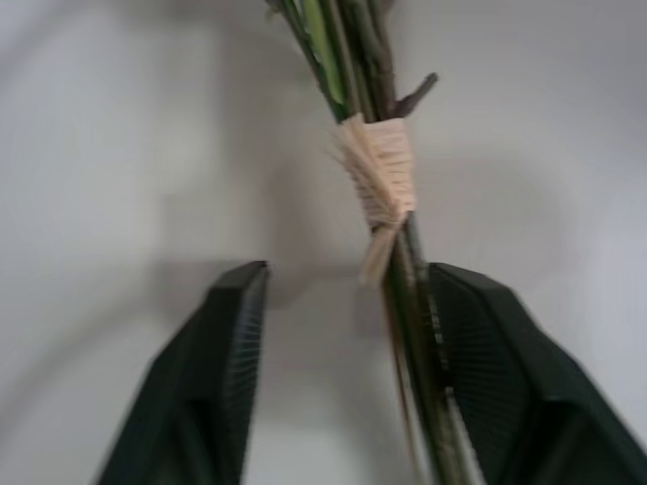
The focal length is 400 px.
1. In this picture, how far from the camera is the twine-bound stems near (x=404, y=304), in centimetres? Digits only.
9.5
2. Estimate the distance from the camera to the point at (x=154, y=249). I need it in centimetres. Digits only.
11.1
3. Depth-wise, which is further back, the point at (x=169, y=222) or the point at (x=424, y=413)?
point at (x=169, y=222)
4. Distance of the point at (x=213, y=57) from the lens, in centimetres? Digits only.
11.1
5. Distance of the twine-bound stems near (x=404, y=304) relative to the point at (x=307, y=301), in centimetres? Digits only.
2.6
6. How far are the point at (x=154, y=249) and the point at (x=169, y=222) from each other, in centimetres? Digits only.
0.8
